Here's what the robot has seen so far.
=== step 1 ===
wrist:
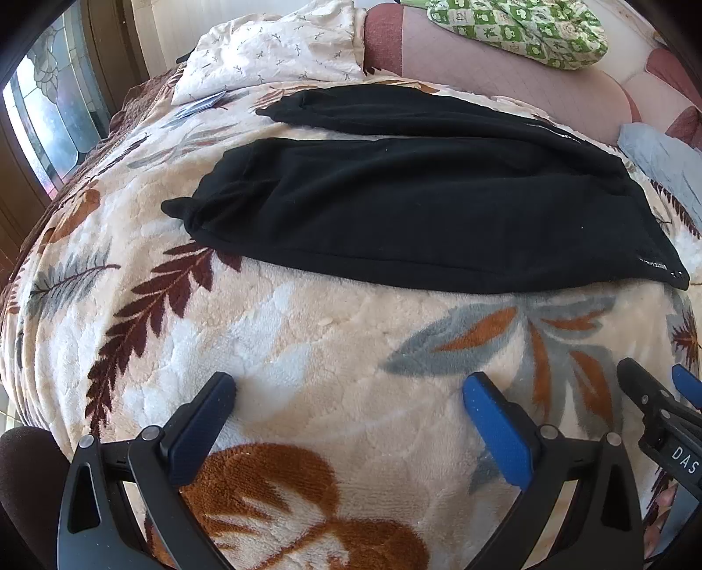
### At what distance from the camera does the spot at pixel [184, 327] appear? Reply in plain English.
In camera coordinates, the spot at pixel [184, 327] has a depth of 4.7 inches.

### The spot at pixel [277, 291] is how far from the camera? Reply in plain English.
Along the camera's viewing axis, the spot at pixel [277, 291] is 5.2 inches out.

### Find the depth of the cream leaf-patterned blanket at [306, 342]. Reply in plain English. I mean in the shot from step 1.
The cream leaf-patterned blanket at [306, 342] has a depth from the camera of 4.6 inches.

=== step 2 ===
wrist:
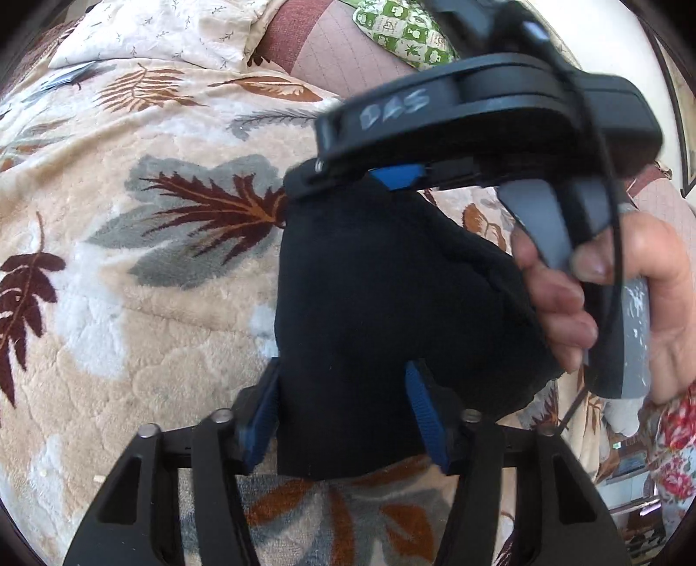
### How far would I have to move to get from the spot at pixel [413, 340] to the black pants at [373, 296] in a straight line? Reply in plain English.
The estimated distance from the black pants at [373, 296] to the spot at pixel [413, 340] is 1.1 inches.

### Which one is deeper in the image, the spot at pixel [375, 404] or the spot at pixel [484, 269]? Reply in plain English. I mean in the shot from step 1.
In terms of distance to the camera, between the spot at pixel [484, 269] and the spot at pixel [375, 404] the larger belongs to the spot at pixel [484, 269].

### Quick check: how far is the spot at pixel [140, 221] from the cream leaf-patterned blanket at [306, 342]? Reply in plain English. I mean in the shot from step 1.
From the spot at pixel [140, 221] to the cream leaf-patterned blanket at [306, 342] it is 6.2 inches.

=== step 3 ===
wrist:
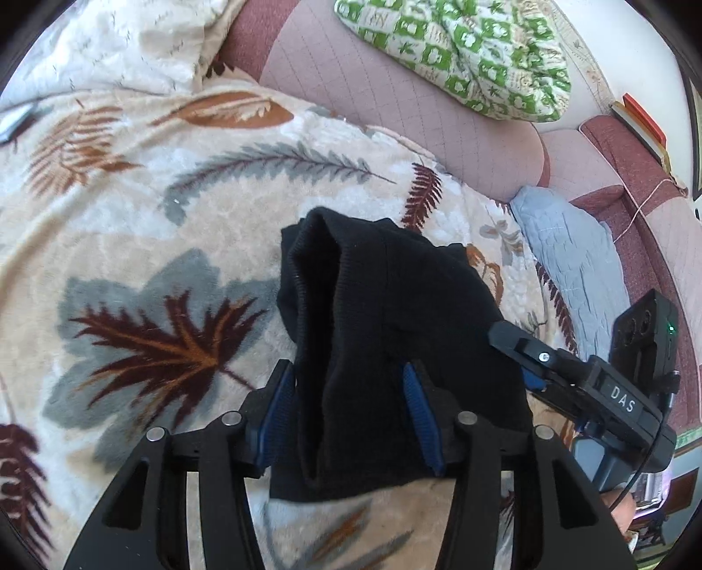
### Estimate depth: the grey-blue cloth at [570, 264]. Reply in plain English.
Looking through the camera, the grey-blue cloth at [570, 264] is about 15.0 inches away.

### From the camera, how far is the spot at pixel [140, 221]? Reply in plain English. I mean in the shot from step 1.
The depth at the spot at pixel [140, 221] is 5.9 inches.

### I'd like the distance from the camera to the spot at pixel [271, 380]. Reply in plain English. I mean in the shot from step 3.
The distance between the lens and the spot at pixel [271, 380] is 3.9 inches.

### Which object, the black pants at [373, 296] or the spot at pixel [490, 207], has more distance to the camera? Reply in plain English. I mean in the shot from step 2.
Of the black pants at [373, 296] and the spot at pixel [490, 207], the more remote from the camera is the spot at pixel [490, 207].

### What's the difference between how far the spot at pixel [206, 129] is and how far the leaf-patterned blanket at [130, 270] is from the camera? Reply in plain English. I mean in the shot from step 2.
The range offset of the spot at pixel [206, 129] beyond the leaf-patterned blanket at [130, 270] is 3.2 inches.

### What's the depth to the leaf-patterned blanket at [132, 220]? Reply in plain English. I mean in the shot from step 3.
The leaf-patterned blanket at [132, 220] sits 5.5 inches from the camera.

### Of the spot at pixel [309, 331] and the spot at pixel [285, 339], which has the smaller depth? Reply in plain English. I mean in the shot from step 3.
When the spot at pixel [309, 331] and the spot at pixel [285, 339] are compared by distance to the camera, the closer is the spot at pixel [309, 331].

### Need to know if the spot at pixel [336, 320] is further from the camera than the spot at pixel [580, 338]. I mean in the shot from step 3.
Nope

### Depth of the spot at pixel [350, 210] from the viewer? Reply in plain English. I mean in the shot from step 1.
Relative to the camera, the spot at pixel [350, 210] sits at a depth of 6.1 inches.

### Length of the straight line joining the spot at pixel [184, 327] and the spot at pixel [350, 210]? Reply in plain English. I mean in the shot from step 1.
In the real scene, the spot at pixel [184, 327] and the spot at pixel [350, 210] are separated by 4.5 inches, point to point.

